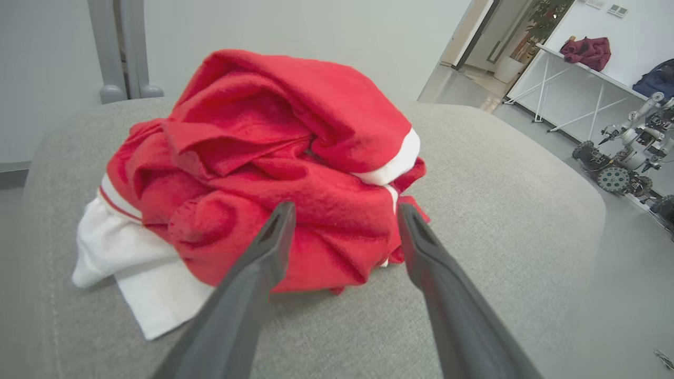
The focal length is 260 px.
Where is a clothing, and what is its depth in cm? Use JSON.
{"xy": [588, 51], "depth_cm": 258.1}
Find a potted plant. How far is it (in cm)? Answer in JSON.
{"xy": [544, 20], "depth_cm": 337.0}
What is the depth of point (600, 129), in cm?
268.8
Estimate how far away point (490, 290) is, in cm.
24.6
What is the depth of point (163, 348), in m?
0.144
